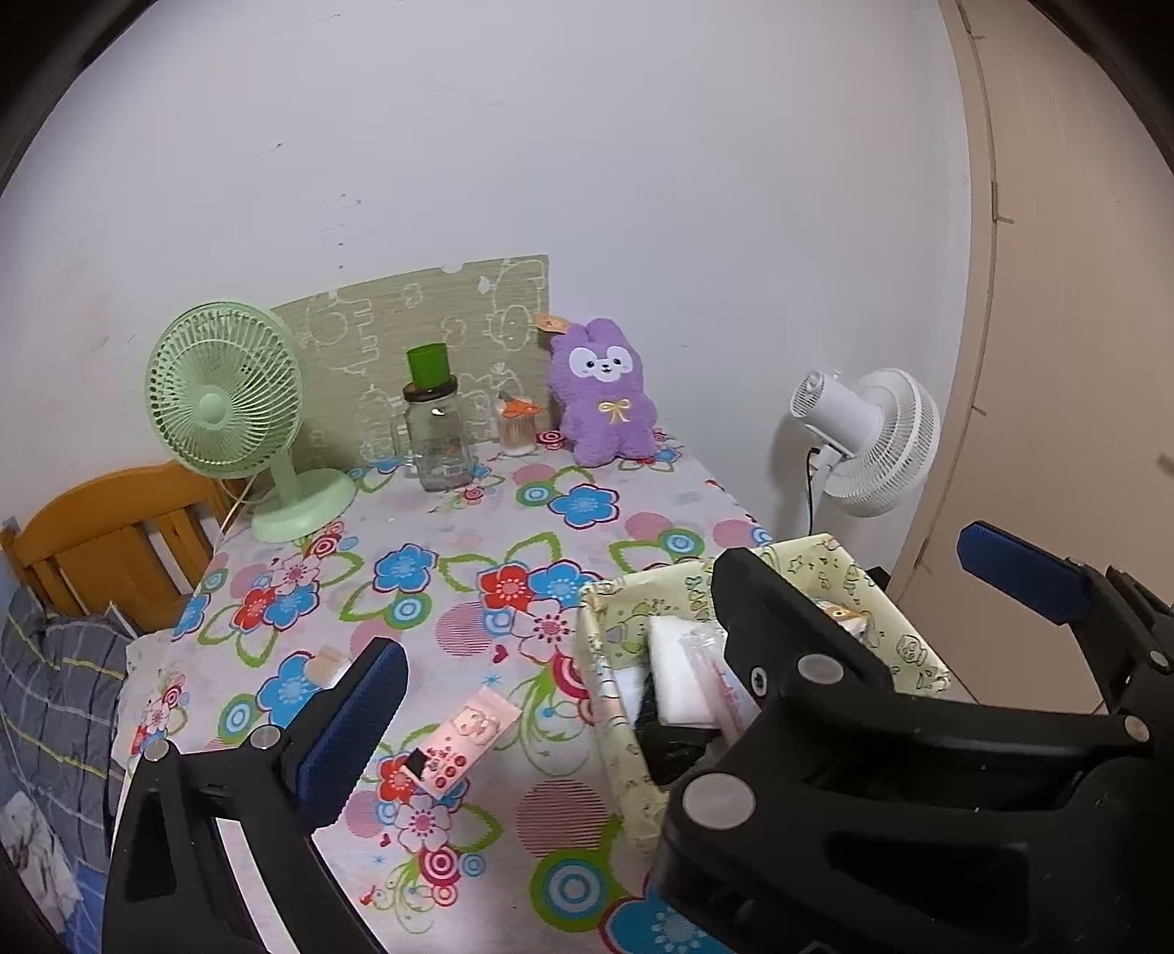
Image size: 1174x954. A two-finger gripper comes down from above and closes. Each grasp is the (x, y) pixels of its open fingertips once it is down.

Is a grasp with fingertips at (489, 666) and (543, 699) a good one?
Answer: No

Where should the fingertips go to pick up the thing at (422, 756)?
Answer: [[436, 718], [493, 765]]

